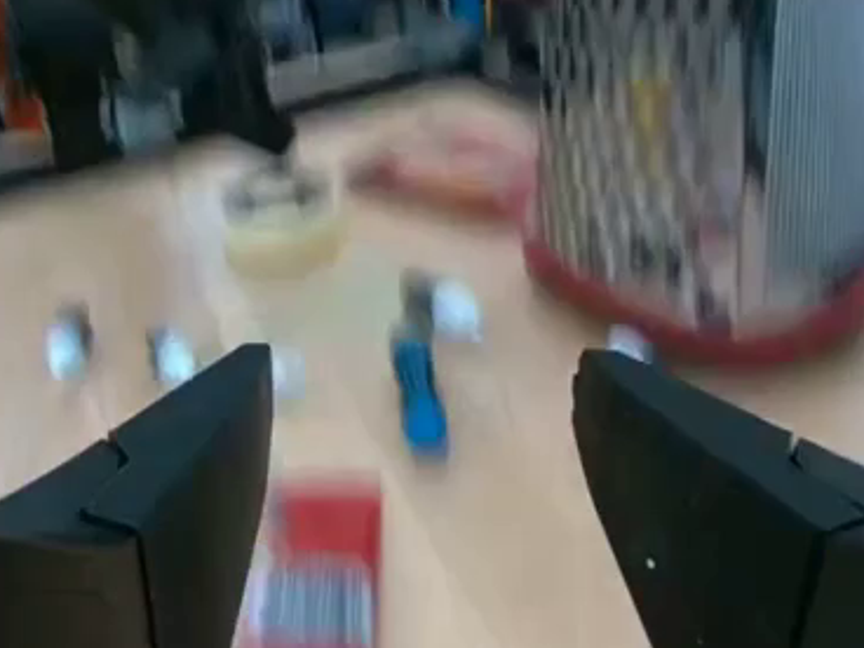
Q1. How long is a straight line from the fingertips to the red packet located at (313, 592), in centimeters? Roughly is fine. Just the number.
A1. 16

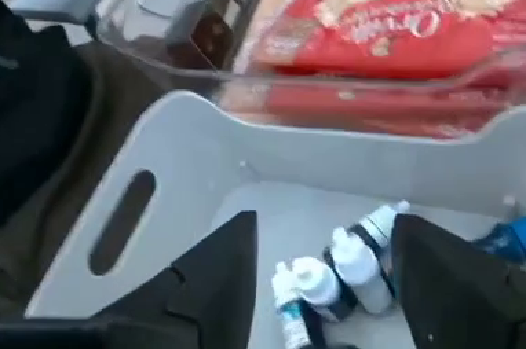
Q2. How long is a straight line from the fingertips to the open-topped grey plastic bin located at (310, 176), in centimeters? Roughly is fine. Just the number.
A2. 15

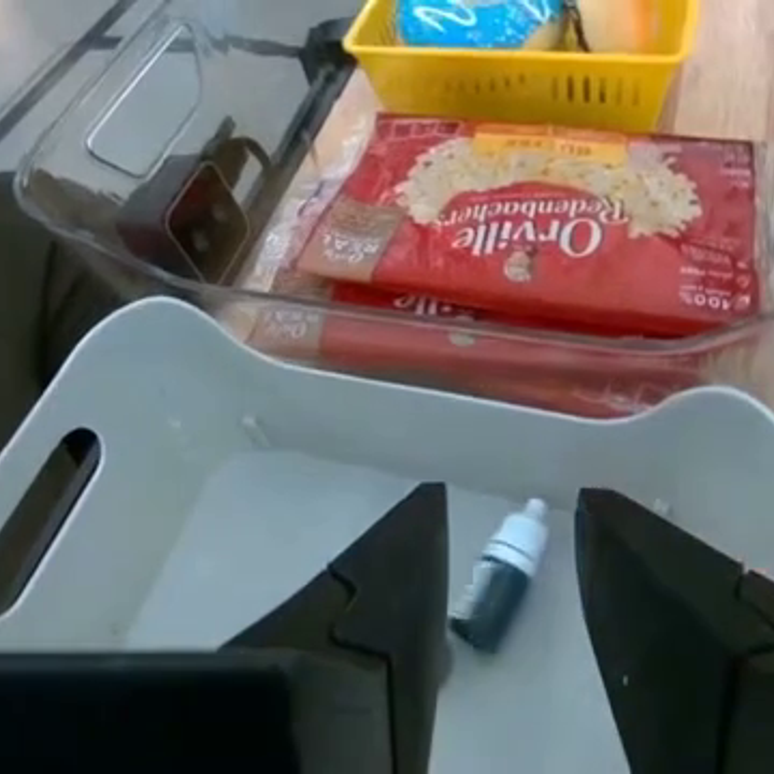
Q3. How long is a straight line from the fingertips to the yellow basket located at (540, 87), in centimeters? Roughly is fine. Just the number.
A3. 25

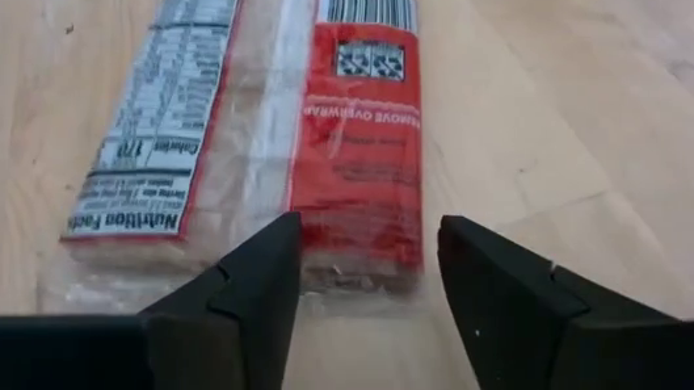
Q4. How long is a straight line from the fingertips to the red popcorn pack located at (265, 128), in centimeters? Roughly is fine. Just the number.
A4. 4

